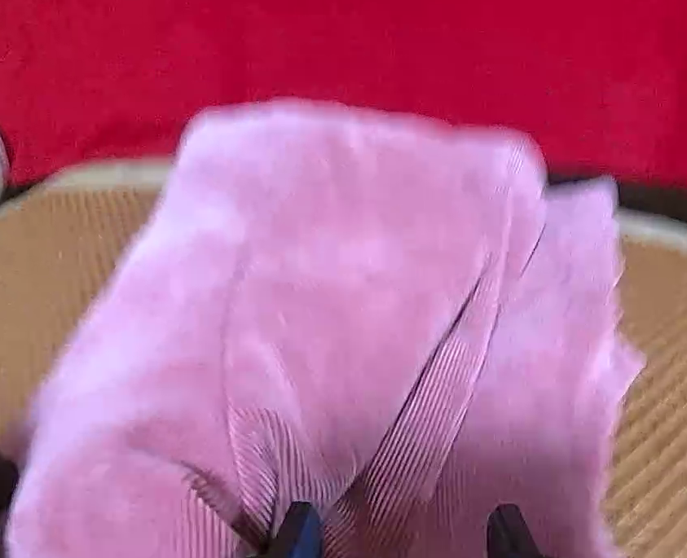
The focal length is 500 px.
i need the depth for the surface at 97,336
19.9 cm
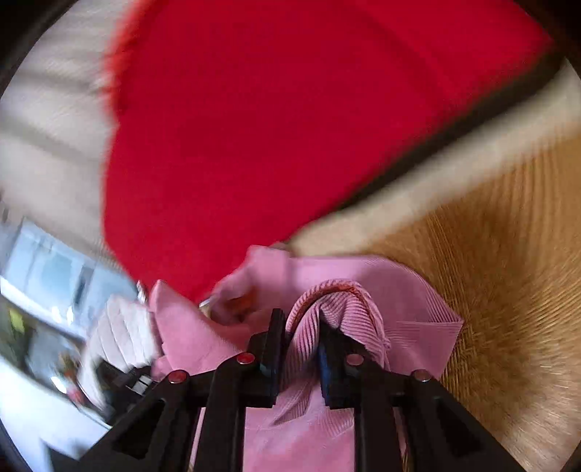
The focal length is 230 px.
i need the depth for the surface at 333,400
6.0 cm
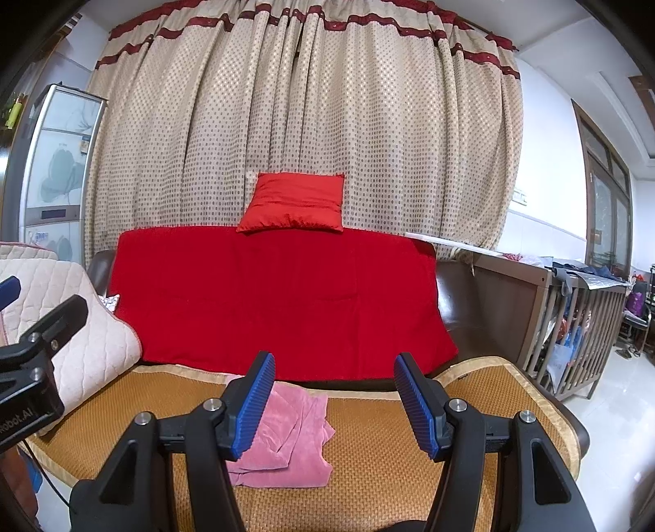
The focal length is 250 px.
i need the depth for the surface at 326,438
56.5 cm
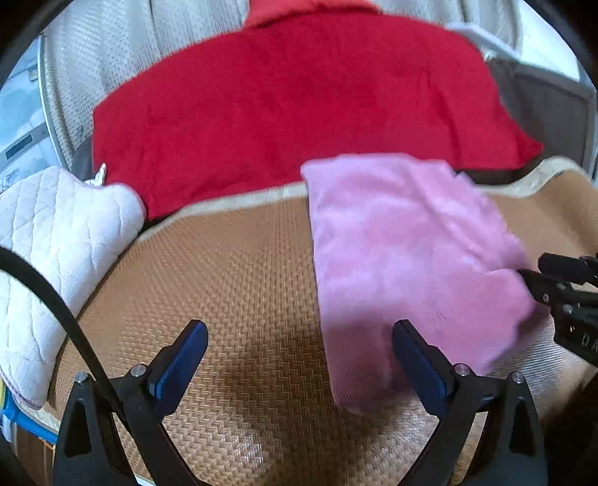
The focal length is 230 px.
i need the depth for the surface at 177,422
15.6 cm
